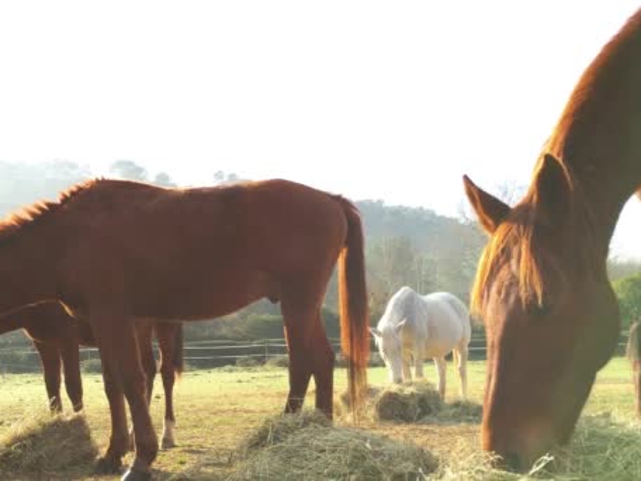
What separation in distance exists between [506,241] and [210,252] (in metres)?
3.16

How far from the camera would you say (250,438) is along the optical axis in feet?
17.6

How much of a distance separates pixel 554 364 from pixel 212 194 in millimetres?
3699

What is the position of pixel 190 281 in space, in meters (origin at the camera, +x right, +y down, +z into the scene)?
(-0.98, 0.31, 5.82)

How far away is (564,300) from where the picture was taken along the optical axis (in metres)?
3.00

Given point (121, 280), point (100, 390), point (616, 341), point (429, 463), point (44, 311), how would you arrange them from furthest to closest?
point (100, 390)
point (44, 311)
point (121, 280)
point (429, 463)
point (616, 341)

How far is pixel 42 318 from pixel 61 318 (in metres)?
0.21

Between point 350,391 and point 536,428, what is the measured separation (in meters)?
3.61

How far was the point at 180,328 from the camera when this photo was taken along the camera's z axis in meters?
8.55

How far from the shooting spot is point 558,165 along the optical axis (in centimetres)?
301

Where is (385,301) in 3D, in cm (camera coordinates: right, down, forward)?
(294, 276, 3489)

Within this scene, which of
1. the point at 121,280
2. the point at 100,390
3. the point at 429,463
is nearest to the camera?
the point at 429,463

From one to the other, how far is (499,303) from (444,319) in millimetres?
12242

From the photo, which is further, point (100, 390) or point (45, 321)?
point (100, 390)

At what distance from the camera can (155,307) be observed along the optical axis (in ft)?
19.0

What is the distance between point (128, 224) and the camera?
572 centimetres

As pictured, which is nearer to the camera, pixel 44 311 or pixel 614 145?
pixel 614 145

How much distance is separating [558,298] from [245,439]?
10.0ft

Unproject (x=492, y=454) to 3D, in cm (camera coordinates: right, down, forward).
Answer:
(66, 82, 298)

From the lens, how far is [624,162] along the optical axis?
360cm

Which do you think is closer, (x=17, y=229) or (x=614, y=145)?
(x=614, y=145)

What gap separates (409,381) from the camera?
1085 cm

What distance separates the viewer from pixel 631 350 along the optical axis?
523cm
